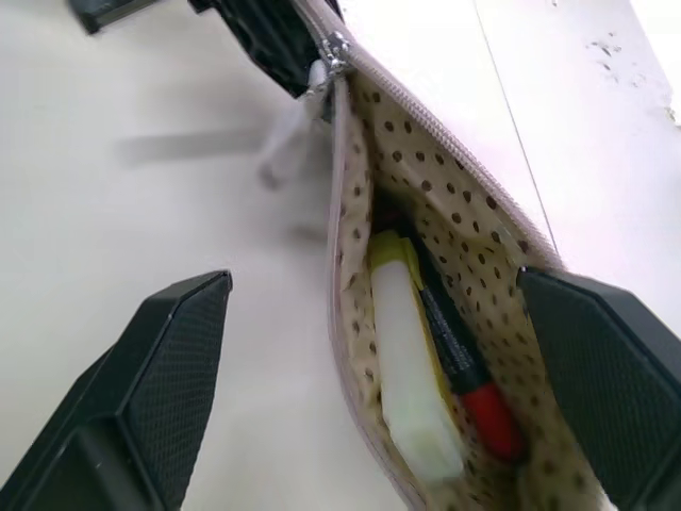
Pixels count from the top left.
[request] I want to know how far the surface at (360, 130) is from the camera.
[reply] 6.0 inches
[request] How far is the surface at (113, 366) from me, looking through this camera?
[reply] 2.5 inches
[request] Is it the surface at (557, 272) or the surface at (515, 96) that's farther from the camera?
[reply] The surface at (515, 96)
[request] From this vantage point, how far off is the surface at (484, 30)?
[reply] 16.7 inches
[request] Give the depth of the surface at (540, 266) relative to the camera.
[reply] 4.0 inches
